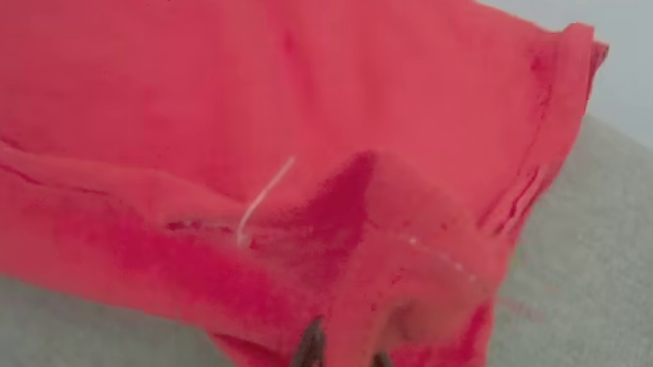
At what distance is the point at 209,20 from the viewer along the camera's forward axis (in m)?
0.22

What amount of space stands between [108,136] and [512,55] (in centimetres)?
17.8

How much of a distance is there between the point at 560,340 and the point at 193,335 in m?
0.13

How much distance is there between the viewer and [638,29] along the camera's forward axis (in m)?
0.33

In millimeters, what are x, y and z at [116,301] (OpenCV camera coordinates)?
(-66, 38, 147)

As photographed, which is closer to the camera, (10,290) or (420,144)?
(10,290)

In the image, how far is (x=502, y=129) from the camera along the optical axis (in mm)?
207

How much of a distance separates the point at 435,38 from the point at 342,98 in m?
0.06

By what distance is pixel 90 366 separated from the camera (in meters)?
0.14

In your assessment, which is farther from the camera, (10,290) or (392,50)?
(392,50)

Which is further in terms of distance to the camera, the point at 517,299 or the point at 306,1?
the point at 306,1

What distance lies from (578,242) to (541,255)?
2.2 cm

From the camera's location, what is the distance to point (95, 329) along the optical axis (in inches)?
5.73

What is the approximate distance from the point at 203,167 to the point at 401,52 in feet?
0.34

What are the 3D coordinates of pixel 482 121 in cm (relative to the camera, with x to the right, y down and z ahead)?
(6.6, -2.5, 20.7)

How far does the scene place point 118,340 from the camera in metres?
0.14

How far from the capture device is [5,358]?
13.7 centimetres

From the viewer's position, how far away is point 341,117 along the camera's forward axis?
7.74 inches

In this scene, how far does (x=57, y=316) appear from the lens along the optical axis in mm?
146

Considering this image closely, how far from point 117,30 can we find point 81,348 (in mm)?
138

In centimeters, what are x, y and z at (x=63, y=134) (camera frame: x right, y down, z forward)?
(-9.9, -1.8, 18.3)
